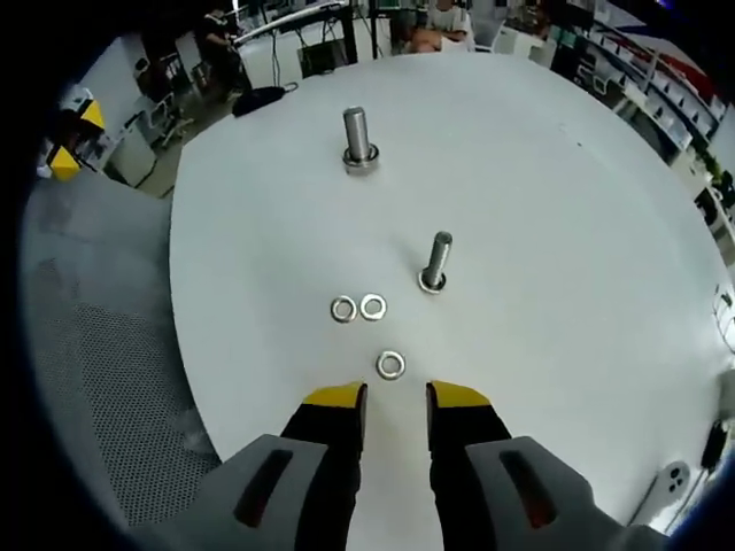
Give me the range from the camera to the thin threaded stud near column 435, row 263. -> 13.6 cm
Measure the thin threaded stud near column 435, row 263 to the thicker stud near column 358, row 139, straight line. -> 13.4 cm
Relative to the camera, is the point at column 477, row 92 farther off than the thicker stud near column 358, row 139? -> yes
